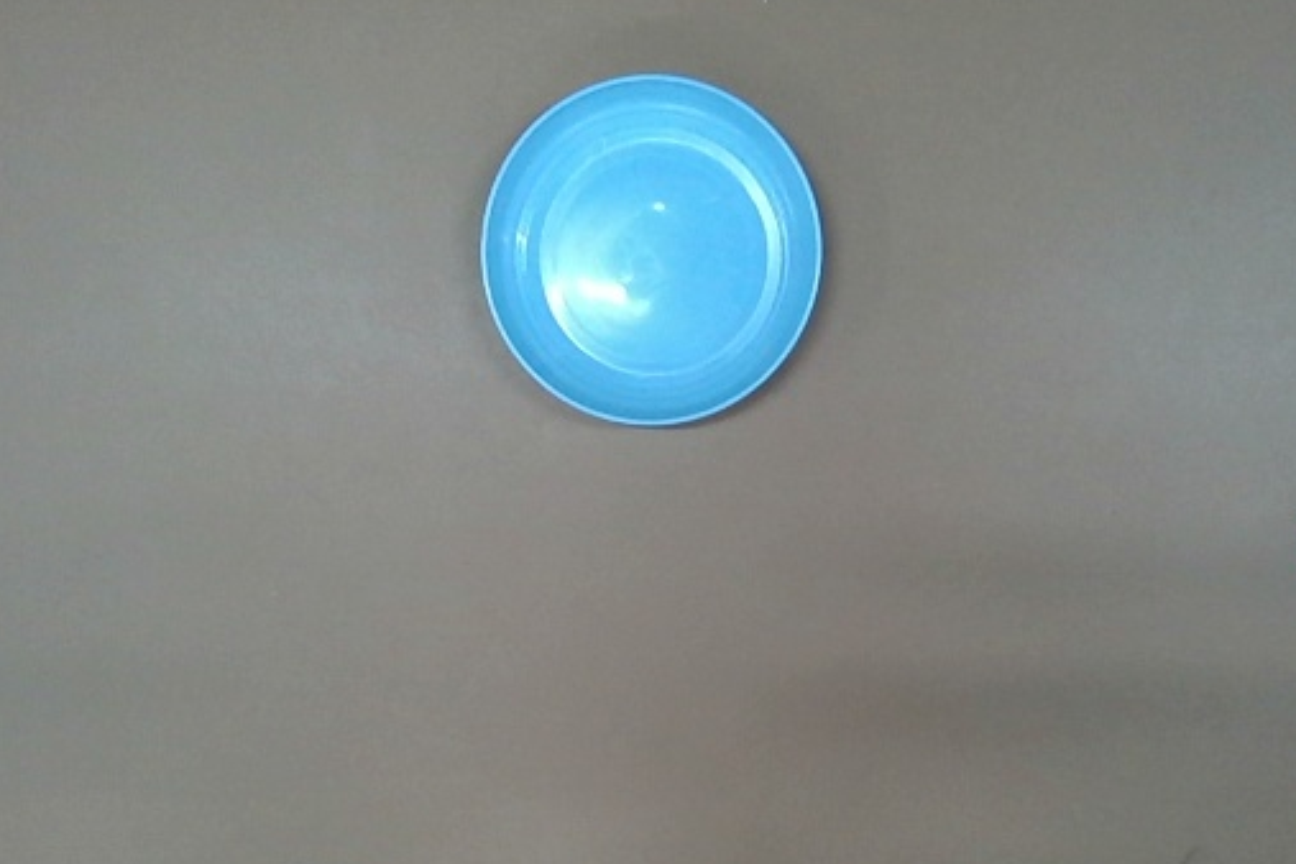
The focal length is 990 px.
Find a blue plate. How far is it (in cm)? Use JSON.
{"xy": [650, 231], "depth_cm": 59.3}
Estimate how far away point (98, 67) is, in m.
0.59
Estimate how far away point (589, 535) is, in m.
0.63
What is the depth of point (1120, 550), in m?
0.62
